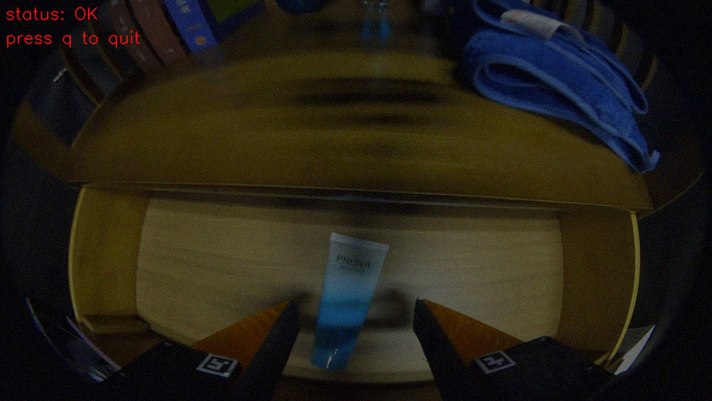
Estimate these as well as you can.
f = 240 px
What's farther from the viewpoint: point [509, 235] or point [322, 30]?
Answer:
point [509, 235]
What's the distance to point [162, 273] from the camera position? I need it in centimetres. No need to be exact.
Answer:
18cm
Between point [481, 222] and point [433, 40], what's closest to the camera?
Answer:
point [433, 40]
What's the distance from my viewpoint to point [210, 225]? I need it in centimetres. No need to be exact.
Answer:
19cm
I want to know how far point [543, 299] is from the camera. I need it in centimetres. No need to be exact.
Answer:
15cm
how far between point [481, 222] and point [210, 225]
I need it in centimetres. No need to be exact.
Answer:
23cm
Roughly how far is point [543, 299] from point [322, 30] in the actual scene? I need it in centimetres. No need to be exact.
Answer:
31cm
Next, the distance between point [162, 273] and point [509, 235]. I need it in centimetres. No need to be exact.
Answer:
32cm
